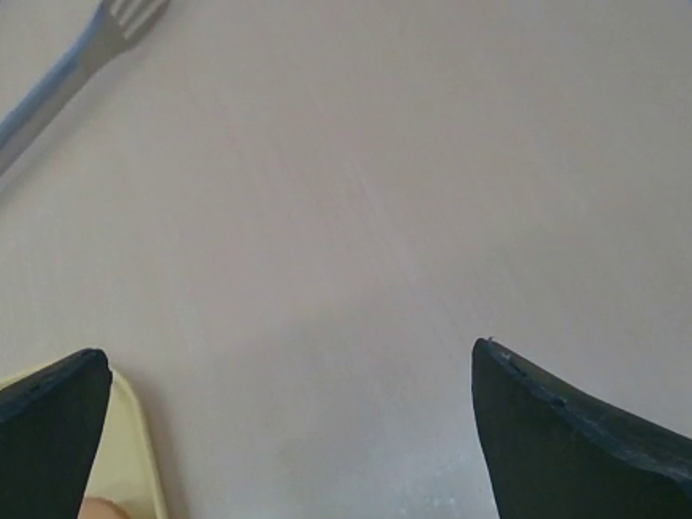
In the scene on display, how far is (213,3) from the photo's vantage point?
37.1 centimetres

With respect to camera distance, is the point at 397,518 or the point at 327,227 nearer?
the point at 397,518

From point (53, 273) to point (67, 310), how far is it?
0.022 metres

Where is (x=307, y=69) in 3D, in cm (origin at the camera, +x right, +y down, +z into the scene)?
(-2.1, -10.1, 33.7)

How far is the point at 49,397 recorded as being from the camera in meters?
0.113

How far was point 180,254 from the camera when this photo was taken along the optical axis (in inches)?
11.16

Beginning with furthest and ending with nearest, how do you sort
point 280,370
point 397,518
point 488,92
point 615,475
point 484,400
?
point 488,92
point 280,370
point 397,518
point 484,400
point 615,475

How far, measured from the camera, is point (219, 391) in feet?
0.816

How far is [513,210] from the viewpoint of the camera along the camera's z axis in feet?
0.925

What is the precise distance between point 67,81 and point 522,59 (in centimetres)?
23.4

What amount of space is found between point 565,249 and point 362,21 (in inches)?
6.84

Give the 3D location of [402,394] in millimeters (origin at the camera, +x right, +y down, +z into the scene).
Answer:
(22, 52, 243)

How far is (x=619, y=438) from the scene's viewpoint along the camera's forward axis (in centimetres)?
8.9

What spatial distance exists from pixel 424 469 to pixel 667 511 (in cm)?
16.5

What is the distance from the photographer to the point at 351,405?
9.52 inches

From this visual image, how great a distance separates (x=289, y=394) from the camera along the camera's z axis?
24.6 cm

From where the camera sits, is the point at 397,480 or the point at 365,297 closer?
the point at 397,480

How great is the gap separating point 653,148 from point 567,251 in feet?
0.231

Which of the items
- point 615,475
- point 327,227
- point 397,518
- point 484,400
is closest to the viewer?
point 615,475

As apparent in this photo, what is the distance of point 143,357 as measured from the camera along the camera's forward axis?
10.17 inches

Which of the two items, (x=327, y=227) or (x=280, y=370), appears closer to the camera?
(x=280, y=370)

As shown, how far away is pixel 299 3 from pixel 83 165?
15.4cm

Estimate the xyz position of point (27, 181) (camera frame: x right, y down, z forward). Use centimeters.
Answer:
(-16.3, -4.0, 31.3)
